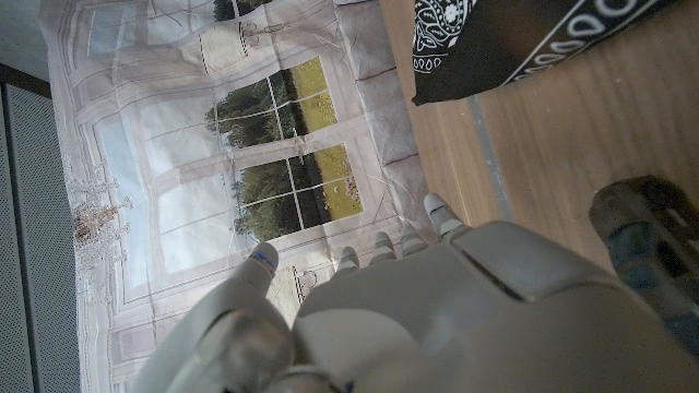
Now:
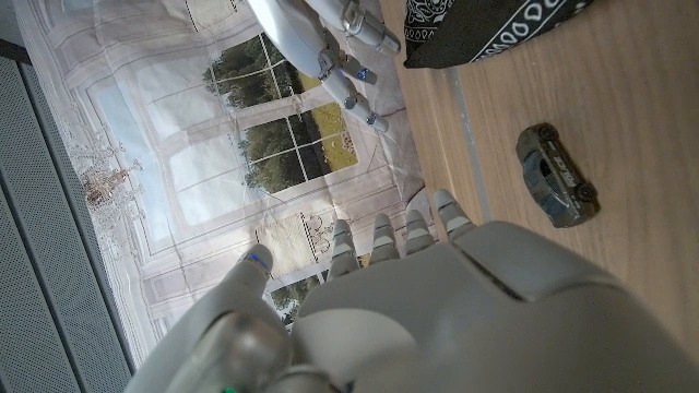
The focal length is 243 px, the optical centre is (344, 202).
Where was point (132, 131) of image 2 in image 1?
[128, 167]
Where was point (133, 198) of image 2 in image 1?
[119, 237]
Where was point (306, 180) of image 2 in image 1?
[302, 228]
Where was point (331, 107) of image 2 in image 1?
[336, 150]
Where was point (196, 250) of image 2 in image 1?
[171, 302]
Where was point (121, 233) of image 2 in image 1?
[100, 275]
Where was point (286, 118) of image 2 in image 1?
[287, 160]
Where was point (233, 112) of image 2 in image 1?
[230, 152]
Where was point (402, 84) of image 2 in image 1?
[413, 125]
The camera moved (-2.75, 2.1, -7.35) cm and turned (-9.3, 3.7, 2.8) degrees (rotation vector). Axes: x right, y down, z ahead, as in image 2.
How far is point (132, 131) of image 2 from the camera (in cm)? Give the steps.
Same point in image 1: (128, 167)
Lens distortion: small
With the camera's turn undone = (128, 167) rotated by (9.3, -3.7, -2.8) degrees = (87, 134)
Parallax in x = 87 - 132 = -45 px
Pixels from centre = 87 - 344 = -257 px
Depth = (focal length · move right - pixels from centre · move ahead) / parallax = (243 · (-2.75) - (-257) · (-7.35)) / (-45) = (-668.25 - 1888.95) / (-45) = -2557.2 / (-45) = 56.8 cm
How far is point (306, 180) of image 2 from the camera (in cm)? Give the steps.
Same point in image 1: (302, 228)
Lens distortion: small
With the camera's turn undone = (302, 228) rotated by (9.3, -3.7, -2.8) degrees = (286, 191)
Parallax in x = 286 - 306 = -20 px
Pixels from centre = 286 - 344 = -58 px
Depth = (focal length · move right - pixels from centre · move ahead) / parallax = (243 · (-2.75) - (-58) · (-7.35)) / (-20) = (-668.25 - 426.3) / (-20) = -1094.55 / (-20) = 54.7 cm
